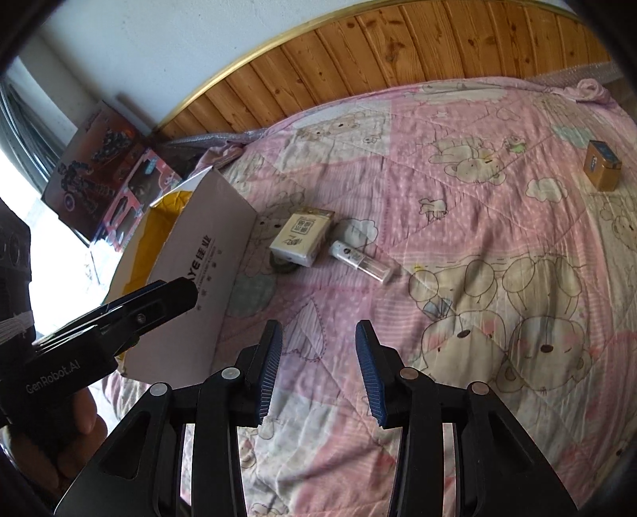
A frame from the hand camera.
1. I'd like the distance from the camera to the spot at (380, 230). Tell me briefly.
Roughly 27.4 cm.
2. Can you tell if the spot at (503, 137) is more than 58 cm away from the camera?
No
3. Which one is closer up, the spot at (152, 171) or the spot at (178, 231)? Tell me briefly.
The spot at (178, 231).
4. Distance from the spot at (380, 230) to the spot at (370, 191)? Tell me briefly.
~7.1 cm
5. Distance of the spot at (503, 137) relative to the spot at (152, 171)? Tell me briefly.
~88.4 cm
